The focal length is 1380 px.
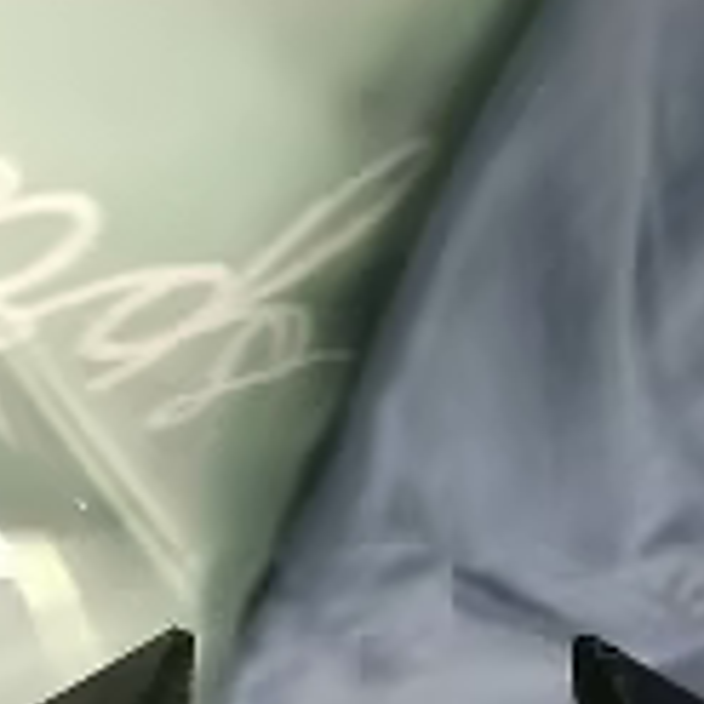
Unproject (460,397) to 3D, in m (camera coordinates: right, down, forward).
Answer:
(0.016, 0.007, 0.206)

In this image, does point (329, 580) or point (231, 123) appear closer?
point (231, 123)

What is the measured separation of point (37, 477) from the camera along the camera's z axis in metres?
0.163

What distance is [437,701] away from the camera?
0.272 metres

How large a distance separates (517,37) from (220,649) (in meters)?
0.102

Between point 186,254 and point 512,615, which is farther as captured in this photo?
point 512,615

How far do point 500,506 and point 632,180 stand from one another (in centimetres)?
6.5

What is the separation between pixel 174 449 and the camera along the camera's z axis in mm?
174

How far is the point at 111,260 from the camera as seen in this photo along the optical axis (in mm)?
149

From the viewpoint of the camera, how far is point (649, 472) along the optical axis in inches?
10.36

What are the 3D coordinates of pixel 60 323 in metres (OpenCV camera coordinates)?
(-0.031, -0.003, 0.150)

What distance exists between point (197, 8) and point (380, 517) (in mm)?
99

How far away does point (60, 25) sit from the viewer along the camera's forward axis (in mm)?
128

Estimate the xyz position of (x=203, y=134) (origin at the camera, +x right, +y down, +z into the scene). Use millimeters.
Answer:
(-15, -22, 146)

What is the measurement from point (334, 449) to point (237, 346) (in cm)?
3.2

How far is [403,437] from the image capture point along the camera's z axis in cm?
20.3

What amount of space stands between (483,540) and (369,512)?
0.119 ft

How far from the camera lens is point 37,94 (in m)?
0.131

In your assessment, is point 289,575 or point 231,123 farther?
point 289,575

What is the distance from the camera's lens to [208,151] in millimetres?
148
